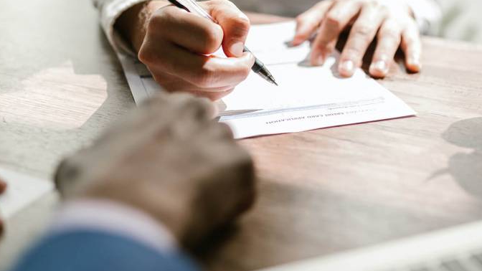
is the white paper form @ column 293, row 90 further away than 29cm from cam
Yes

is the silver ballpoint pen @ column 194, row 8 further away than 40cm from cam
Yes

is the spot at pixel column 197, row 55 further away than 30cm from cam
Yes

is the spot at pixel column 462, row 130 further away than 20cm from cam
Yes

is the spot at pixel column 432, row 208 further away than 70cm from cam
No

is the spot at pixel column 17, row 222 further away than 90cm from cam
No

